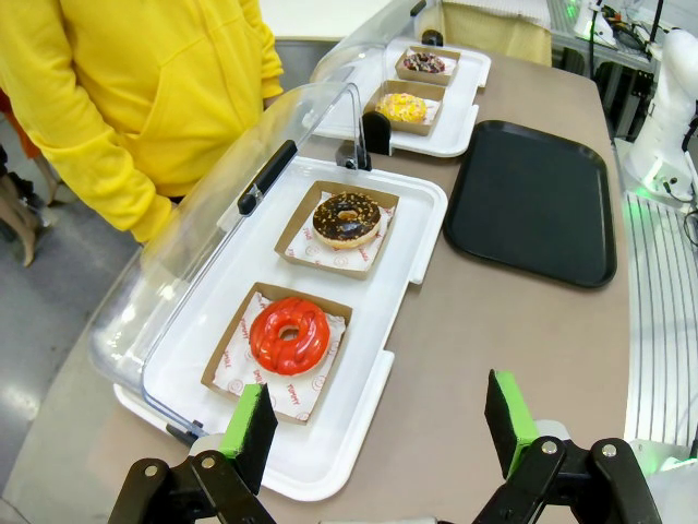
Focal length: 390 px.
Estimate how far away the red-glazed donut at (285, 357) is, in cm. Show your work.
Actual size ≈ 8.9 cm
Edges: (250, 336), (328, 336)
Size in pixels = 328 − 250 = 78 px
Distance = focal length × actual size ÷ size in pixels = 390 × 8.9 ÷ 78 = 44.5 cm
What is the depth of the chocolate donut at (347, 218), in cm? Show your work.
Actual size ≈ 9.0 cm
Edges: (313, 220), (378, 220)
Size in pixels = 378 − 313 = 65 px
Distance = focal length × actual size ÷ size in pixels = 390 × 9.0 ÷ 65 = 54.0 cm
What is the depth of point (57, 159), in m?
0.43
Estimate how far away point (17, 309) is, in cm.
170.5
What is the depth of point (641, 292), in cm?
62.4
